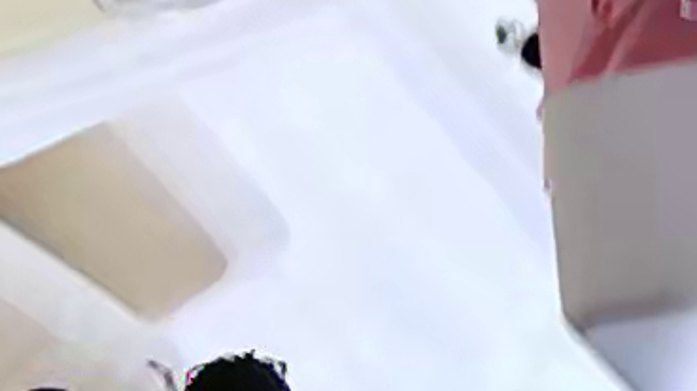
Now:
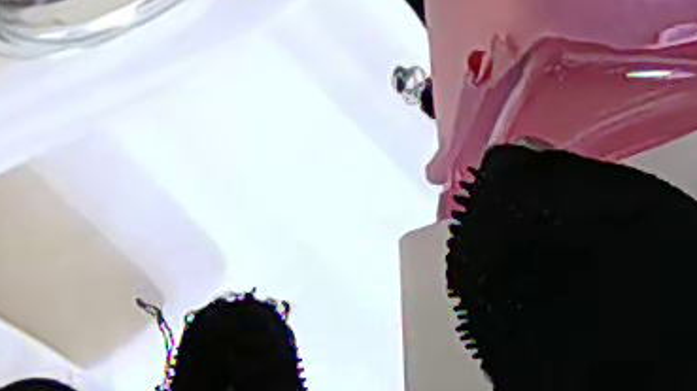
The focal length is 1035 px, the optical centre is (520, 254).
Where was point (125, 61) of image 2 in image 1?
[203, 31]
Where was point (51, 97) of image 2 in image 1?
[132, 61]
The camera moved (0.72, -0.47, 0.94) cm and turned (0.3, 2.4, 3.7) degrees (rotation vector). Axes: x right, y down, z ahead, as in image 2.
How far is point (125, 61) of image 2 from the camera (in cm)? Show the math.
Match in image 1: (203, 31)
Lens distortion: small
With the camera's turn undone = (203, 31) rotated by (-0.3, -2.4, -3.7) degrees = (142, 56)
Disparity in x = 142 − 125 = 17 px
Pixels from centre = 142 − 520 = -378 px
Depth = (focal length × move right − pixels from centre × move ahead) ÷ disparity = (1035 × 0.72 − (-378) × 0.94) ÷ 17 = (745.2 − (-355.32)) ÷ 17 = 1100.52 ÷ 17 = 64.7 cm
